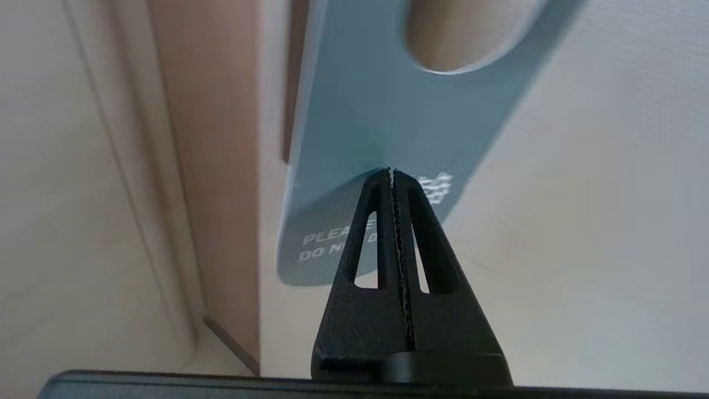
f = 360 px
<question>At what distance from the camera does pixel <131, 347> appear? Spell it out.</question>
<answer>six hundred ninety-nine millimetres</answer>
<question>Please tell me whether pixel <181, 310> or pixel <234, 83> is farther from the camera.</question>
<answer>pixel <181, 310></answer>
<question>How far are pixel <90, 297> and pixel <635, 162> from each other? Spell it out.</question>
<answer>six hundred ninety-seven millimetres</answer>
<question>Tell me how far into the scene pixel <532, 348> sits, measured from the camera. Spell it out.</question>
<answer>one hundred ninety-nine millimetres</answer>
